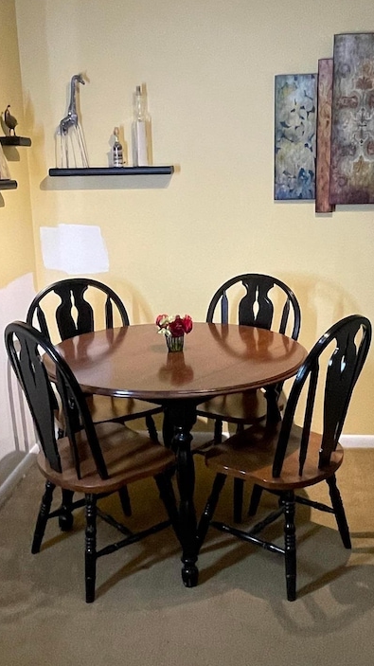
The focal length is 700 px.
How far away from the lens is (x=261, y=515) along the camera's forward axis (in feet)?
9.48

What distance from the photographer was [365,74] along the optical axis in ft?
10.5

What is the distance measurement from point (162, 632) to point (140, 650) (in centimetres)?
10

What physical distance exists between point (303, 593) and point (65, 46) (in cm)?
264

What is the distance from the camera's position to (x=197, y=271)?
3515 mm

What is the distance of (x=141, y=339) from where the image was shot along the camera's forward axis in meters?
2.89

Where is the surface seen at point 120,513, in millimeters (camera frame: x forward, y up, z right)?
(2936, -760, -279)

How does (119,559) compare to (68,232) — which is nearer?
(119,559)

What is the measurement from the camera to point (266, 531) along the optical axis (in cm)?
276

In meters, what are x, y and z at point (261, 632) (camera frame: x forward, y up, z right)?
(2.18, -0.94, 0.24)

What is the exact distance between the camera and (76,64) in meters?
3.35

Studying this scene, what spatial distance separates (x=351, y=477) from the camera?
3.22m

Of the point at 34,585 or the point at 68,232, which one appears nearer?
the point at 34,585

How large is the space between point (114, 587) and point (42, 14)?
258 cm

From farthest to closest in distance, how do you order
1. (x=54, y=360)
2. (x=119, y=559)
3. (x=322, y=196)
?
(x=322, y=196), (x=119, y=559), (x=54, y=360)

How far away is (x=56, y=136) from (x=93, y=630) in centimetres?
229

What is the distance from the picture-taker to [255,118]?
333cm

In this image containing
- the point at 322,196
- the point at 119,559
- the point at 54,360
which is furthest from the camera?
the point at 322,196

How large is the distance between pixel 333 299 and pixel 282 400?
692 millimetres

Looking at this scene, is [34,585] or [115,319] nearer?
[34,585]

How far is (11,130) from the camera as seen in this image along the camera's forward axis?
10.5ft

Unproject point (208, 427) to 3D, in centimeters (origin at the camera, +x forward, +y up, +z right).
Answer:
(371, -51, 12)

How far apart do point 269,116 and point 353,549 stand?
1.99 meters
